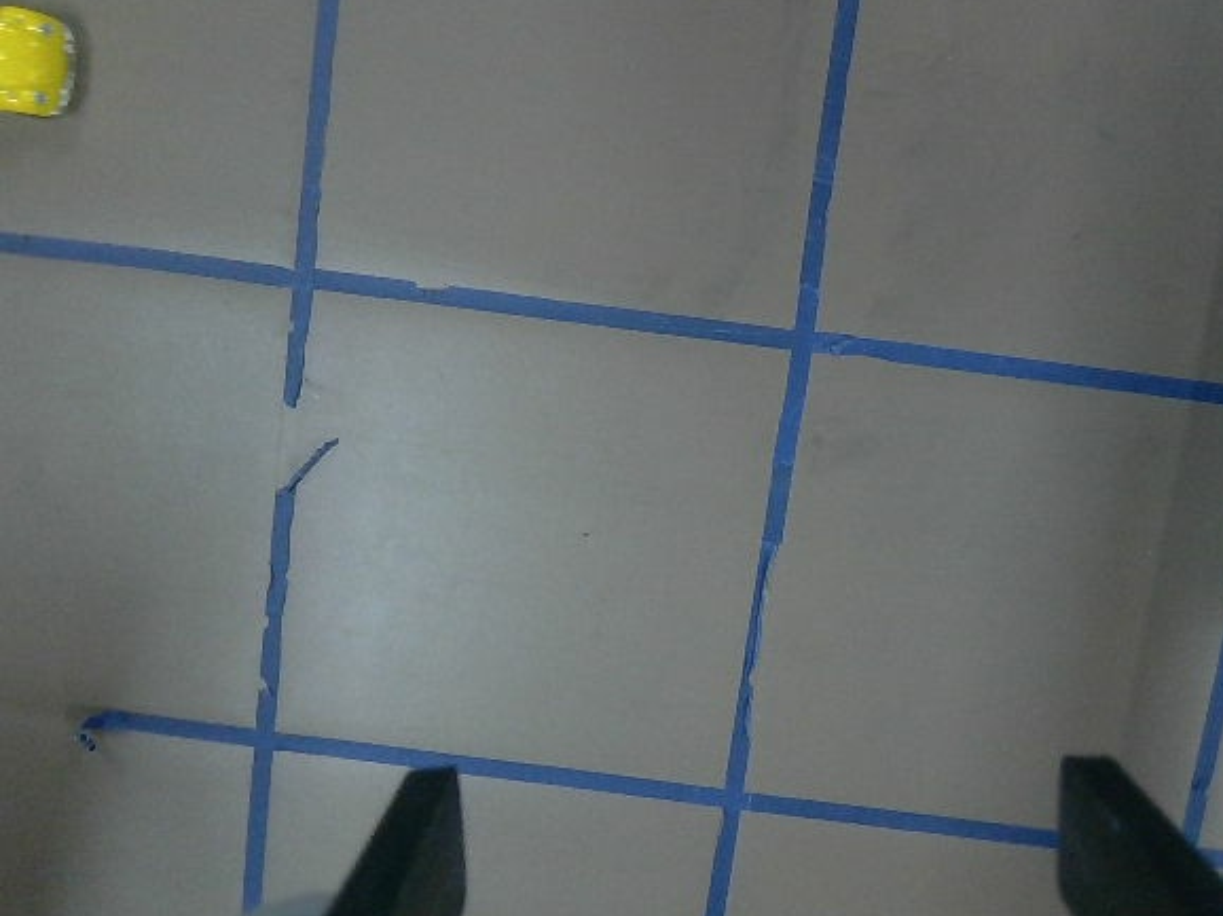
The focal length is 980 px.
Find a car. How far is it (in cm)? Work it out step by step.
Pixel: (34, 39)
Endpoints: (38, 13), (38, 115)
Apparent span = 115 - 13 = 102 px
Physical span ≈ 4.6 cm
Distance from the camera = focal length × physical span / apparent span = 980 × 4.6 / 102 = 44.2 cm
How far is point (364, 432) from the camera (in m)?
0.490
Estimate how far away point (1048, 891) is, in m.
0.515
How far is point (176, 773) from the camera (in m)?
0.515
